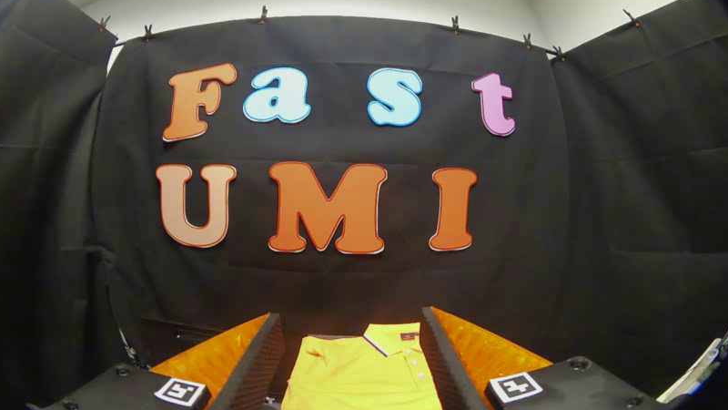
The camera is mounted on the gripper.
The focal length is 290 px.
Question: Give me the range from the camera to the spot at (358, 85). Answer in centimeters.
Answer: Looks like 94.2 centimeters.

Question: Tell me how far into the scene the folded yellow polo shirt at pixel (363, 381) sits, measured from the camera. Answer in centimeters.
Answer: Close to 44.0 centimeters.

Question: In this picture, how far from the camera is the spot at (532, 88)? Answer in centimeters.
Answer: Its depth is about 108.6 centimeters.

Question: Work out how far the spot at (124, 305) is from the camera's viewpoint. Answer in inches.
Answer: The camera is 29.8 inches from the spot at (124, 305).

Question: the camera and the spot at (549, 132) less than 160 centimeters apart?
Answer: yes

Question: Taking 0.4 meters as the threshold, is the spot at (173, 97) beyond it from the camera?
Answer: yes

